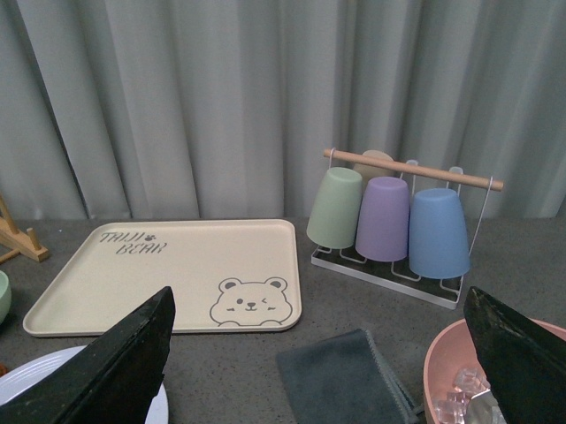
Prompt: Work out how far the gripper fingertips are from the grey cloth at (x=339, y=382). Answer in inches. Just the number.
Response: 13.4

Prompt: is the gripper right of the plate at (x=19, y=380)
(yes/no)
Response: Yes.

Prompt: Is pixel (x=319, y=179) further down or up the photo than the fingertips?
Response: Up.

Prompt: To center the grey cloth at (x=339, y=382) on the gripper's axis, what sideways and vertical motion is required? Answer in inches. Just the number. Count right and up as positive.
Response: 2.1, -11.3

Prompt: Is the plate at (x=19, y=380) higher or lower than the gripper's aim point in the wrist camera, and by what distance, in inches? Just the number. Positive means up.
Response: -10.8

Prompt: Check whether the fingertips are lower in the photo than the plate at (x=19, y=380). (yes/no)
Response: No.

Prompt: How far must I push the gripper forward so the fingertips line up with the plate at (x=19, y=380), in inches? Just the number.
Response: 6.4

